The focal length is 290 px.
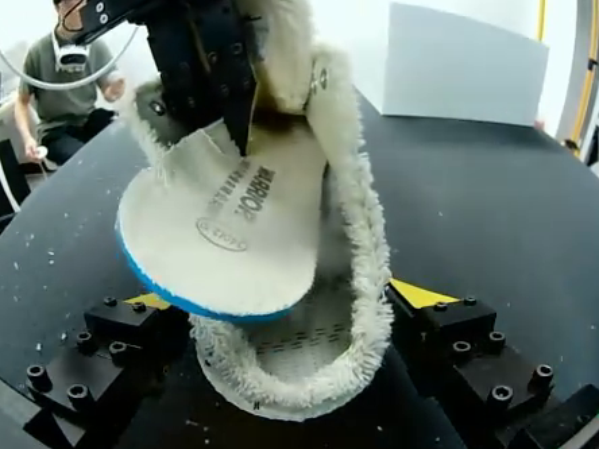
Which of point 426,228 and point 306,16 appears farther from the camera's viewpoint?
point 426,228

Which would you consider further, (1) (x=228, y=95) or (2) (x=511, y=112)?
(2) (x=511, y=112)

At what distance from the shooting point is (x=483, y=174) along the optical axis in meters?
0.219

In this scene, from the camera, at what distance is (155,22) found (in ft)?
0.333

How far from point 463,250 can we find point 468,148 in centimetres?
16.2

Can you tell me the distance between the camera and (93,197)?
7.64 inches

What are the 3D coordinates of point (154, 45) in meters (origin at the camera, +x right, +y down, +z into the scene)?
(-0.073, -0.088, 0.108)

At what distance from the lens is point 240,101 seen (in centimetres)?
12.8

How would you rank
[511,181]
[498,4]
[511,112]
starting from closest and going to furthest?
[511,181] < [511,112] < [498,4]

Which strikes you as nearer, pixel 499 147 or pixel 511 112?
pixel 499 147

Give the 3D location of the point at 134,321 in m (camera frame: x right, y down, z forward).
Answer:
(-0.047, 0.030, 0.069)

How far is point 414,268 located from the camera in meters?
0.146

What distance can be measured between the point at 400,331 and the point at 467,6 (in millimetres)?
1861

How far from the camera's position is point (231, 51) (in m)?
0.115

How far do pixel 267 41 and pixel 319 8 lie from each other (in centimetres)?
144.2

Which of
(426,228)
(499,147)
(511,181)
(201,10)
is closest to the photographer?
(201,10)

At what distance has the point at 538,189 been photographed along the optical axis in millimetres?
200

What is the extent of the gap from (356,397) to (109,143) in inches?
13.62

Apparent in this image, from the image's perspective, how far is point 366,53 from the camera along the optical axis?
338mm

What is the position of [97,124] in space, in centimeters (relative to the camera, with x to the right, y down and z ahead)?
(-96.1, -44.0, 104.4)

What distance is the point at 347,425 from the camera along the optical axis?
0.289 feet

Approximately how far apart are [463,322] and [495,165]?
0.236m

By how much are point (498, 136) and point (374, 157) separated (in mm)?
202
